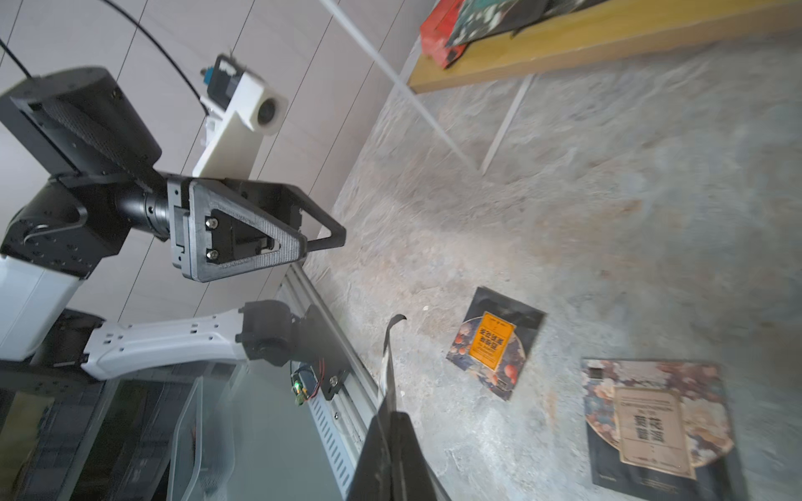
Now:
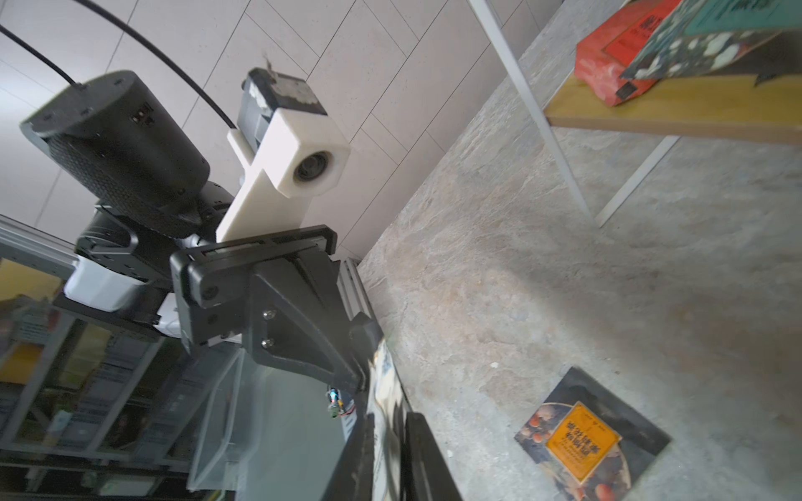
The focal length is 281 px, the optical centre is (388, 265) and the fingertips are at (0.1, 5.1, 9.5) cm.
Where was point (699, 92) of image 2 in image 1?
[487, 48]
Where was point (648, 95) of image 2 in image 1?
[463, 57]
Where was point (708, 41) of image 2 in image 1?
[485, 12]
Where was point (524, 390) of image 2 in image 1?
[449, 319]
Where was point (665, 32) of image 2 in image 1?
[465, 10]
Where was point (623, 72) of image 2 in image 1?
[447, 42]
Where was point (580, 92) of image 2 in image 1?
[428, 63]
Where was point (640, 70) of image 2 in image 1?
[455, 39]
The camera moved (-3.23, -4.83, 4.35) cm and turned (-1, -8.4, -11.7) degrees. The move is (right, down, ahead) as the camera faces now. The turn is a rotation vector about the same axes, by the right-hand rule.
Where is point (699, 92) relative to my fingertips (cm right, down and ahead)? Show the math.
Match in image 1: (487, 48)
Lens distortion: small
Without the rotation = (487, 48) rotated by (1, 8.4, 11.7) degrees = (586, 54)
Shift in x = 586 − 699 = -113 px
Pixels from centre = 586 − 388 = 198 px
Depth = (focal length × move right − pixels from centre × move ahead) / shift = (281 × (-3.23) − 198 × 4.35) / (-113) = (-907.63 − 861.3) / (-113) = -1768.93 / (-113) = 15.7 cm
Right of the camera ≈ 17.4 cm
Down from the camera ≈ -9.1 cm
Offset = (right, down, depth) − fingertips = (17.4, -9.1, 15.7) − (0.1, 5.1, 9.5) = (17.3, -14.2, 6.2) cm
Between the fingers? no
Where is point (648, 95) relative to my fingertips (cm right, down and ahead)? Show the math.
Match in image 1: (463, 57)
Lens distortion: small
Without the rotation = (463, 57) rotated by (1, 8.4, 11.7) degrees = (556, 61)
Shift in x = 556 − 648 = -92 px
Pixels from centre = 556 − 388 = 168 px
Depth = (focal length × move right − pixels from centre × move ahead) / shift = (281 × (-3.23) − 168 × 4.35) / (-92) = (-907.63 − 730.8) / (-92) = -1638.43 / (-92) = 17.8 cm
Right of the camera ≈ 16.5 cm
Down from the camera ≈ -10.1 cm
Offset = (right, down, depth) − fingertips = (16.5, -10.1, 17.8) − (0.1, 5.1, 9.5) = (16.4, -15.2, 8.3) cm
Between the fingers? no
